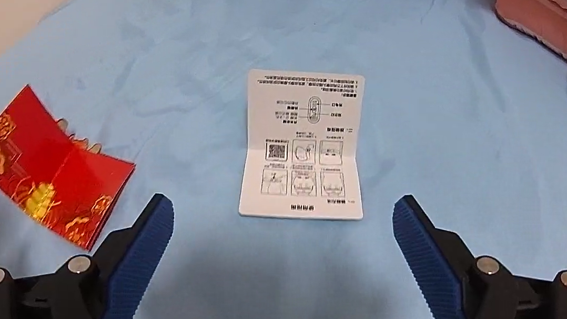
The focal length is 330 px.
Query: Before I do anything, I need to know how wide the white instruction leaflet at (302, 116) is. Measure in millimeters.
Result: 87 millimeters
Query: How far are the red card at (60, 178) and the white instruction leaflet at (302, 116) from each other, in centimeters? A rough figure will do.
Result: 23 centimeters
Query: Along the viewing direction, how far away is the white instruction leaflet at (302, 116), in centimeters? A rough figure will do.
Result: 25 centimeters
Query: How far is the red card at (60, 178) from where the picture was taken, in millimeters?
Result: 246 millimeters
